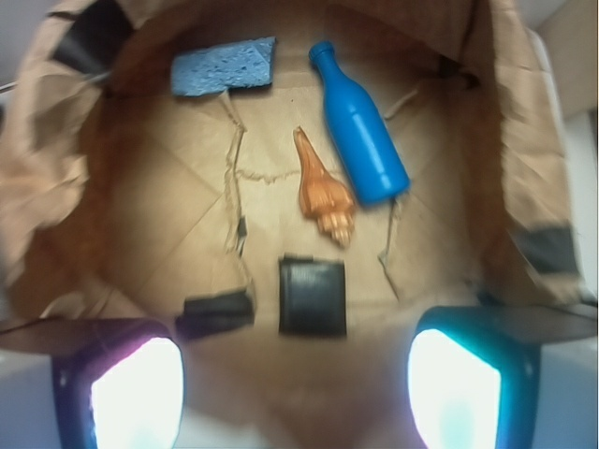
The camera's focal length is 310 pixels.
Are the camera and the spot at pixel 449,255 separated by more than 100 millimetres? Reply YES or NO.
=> YES
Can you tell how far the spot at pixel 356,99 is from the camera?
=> Approximately 191 millimetres
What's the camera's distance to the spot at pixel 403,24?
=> Approximately 162 millimetres
